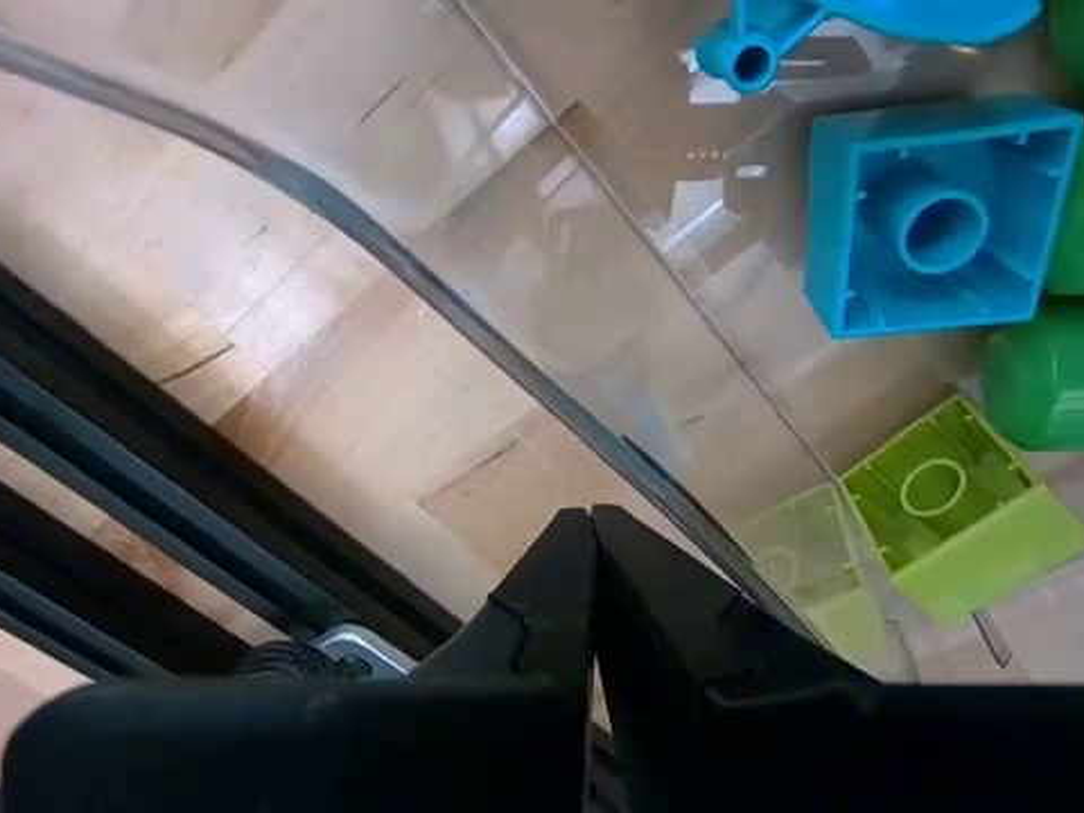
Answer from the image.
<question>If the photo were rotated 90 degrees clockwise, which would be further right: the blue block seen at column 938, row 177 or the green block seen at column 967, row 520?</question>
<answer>The blue block.</answer>
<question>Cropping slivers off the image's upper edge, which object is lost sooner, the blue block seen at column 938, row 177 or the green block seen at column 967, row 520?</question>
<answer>The blue block.</answer>
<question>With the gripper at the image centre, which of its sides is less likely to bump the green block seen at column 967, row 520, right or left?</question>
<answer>Left.</answer>
